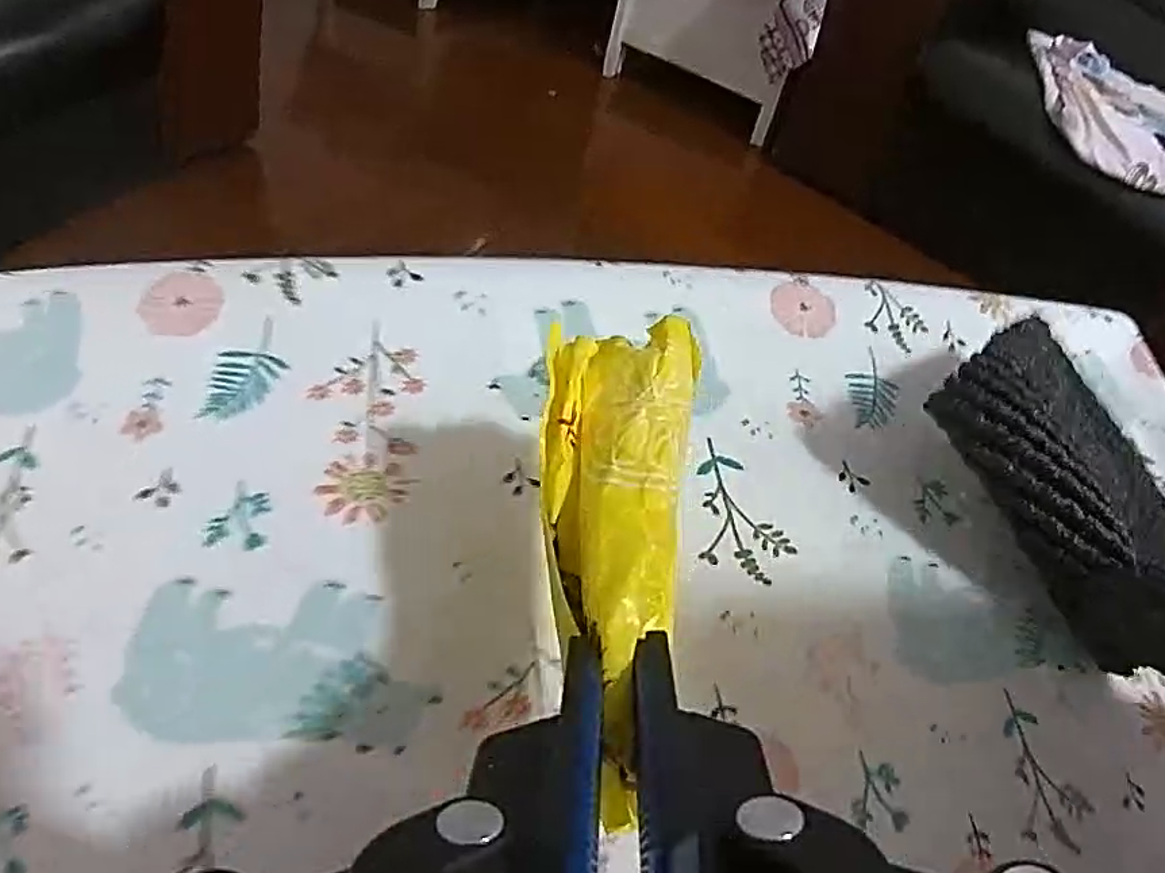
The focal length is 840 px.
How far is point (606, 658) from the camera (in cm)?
11.8
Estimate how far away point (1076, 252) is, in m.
1.13
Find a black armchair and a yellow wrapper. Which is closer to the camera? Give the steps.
Black armchair: at (981, 184), depth ≈ 118.3 cm
Yellow wrapper: at (622, 404), depth ≈ 14.7 cm
Depths: 14.7 < 118.3
Closer to the camera: yellow wrapper
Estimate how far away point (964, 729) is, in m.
0.18
